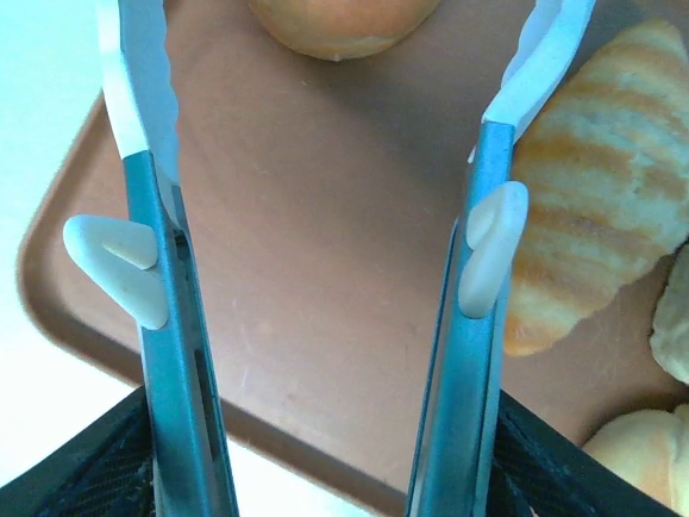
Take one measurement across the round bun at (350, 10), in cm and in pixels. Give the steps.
Physical size ≈ 7.1 cm
Edge pixels: (251, 10), (433, 10)
Apparent size = 433 − 251 = 182 px
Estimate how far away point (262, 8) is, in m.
0.179
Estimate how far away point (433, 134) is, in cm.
20.1
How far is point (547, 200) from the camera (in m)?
0.167
